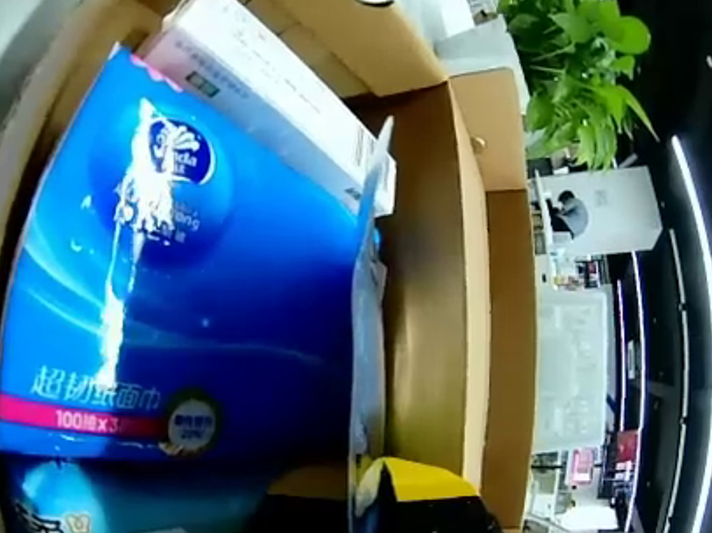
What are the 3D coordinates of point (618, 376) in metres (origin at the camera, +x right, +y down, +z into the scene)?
(3.907, 1.555, 4.303)

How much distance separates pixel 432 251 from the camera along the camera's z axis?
0.16 meters

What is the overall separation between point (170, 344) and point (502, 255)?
28.1cm

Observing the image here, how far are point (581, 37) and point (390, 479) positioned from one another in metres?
0.53

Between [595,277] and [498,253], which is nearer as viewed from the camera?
[498,253]

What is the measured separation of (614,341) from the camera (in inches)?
175.90

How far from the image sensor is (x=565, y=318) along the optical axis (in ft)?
3.01

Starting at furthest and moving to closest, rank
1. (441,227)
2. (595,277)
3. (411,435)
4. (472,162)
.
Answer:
(595,277) > (472,162) > (441,227) > (411,435)

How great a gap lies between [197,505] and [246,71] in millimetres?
123

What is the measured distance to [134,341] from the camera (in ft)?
0.22

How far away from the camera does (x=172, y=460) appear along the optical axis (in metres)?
0.07

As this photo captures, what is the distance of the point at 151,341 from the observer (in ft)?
0.23

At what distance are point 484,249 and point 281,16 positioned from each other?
0.20m

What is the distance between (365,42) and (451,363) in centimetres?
15.5

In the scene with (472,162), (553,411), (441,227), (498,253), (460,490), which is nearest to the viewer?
(460,490)

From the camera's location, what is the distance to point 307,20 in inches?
5.66

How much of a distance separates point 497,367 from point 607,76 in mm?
480

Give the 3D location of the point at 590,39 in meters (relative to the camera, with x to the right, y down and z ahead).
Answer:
(0.339, -0.339, 0.383)

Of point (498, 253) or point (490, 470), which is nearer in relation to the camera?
point (490, 470)

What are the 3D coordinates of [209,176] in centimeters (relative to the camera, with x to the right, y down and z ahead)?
(-3.8, -2.4, 8.9)

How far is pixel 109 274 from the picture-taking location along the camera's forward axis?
6.4 centimetres

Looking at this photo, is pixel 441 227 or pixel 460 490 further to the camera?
pixel 441 227

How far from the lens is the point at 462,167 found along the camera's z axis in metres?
0.18
